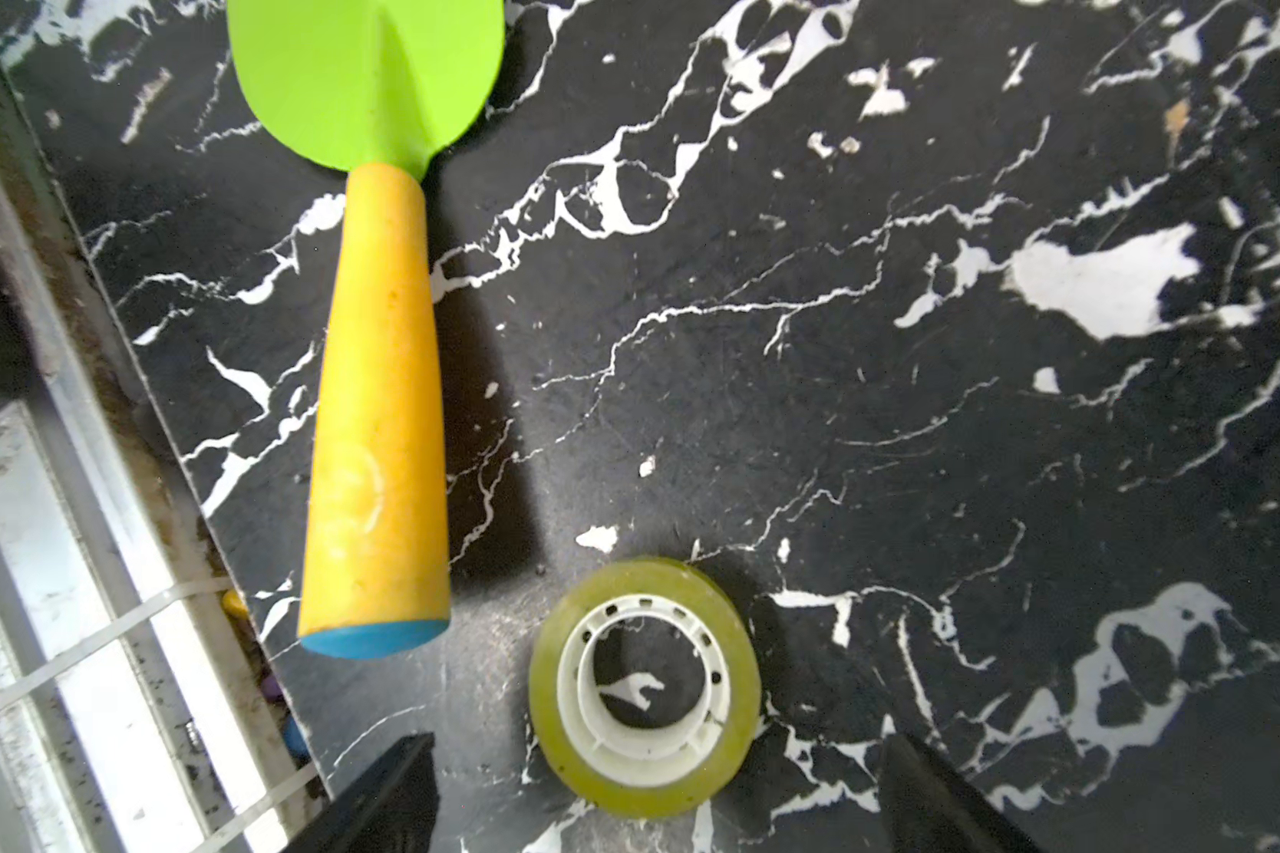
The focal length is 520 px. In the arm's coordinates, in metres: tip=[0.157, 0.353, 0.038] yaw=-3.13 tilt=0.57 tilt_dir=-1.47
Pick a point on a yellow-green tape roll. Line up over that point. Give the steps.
Yellow-green tape roll: pixel (643, 772)
Spot straight below the gripper: (666, 726)
Gap right in the image ≈ -0.005 m
Gap up in the image ≈ -0.008 m
Image right, in the arm's axes = (cos(yaw), sin(yaw)) = (cos(-3.13), sin(-3.13)) = (-1.000, -0.012)
Image up, in the arm's axes = (-sin(yaw), cos(yaw)) = (0.012, -1.000)
Move = gap right * image right + gap up * image up = -0.005 * (-1.000, -0.012) + (-0.008) * (0.012, -1.000) = (0.005, 0.008) m
Target = tip + move = (0.157, 0.353) + (0.005, 0.008) = (0.162, 0.361) m
Distance to move = sqrt(0.005^2 + 0.008^2) = 0.009 m
Already lined up (within 0.02 m)? 0.009 < 0.02, so yes
